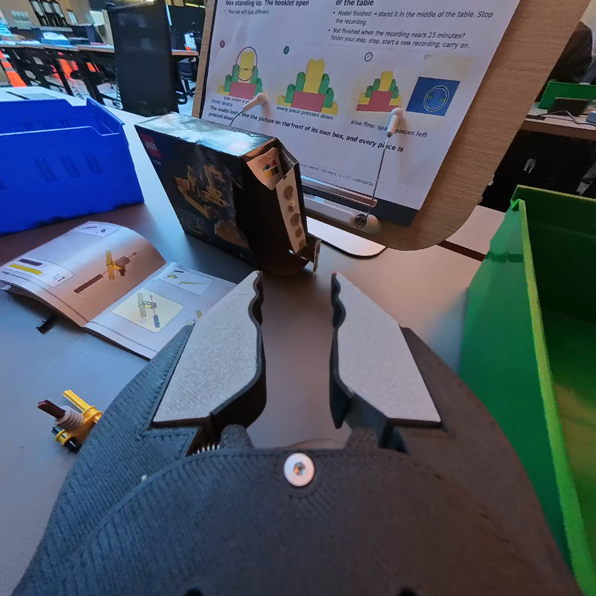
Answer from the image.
Input: Tell me the distance from the viewpoint to the surface at (231, 133). (Unit: cm) Answer in JSON.
Output: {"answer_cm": 20.7}
Input: Give me the depth of the surface at (253, 60). (Unit: cm) Answer in JSON.
Output: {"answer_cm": 26.5}
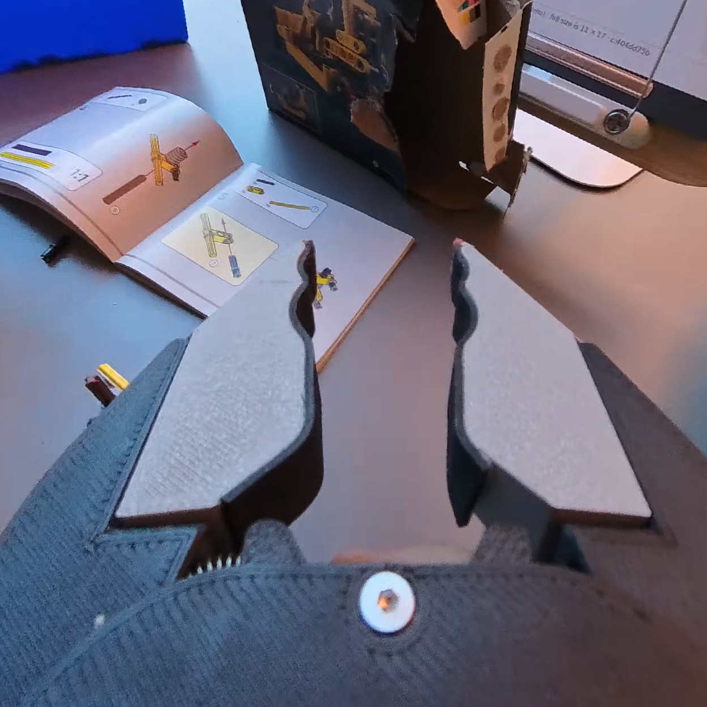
Input: Tell me the distance from the viewpoint to the surface at (516, 85). (Unit: cm) Answer in JSON.
Output: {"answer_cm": 18.6}
Input: Give me the depth of the surface at (195, 60). (Unit: cm) Answer in JSON.
Output: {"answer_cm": 34.9}
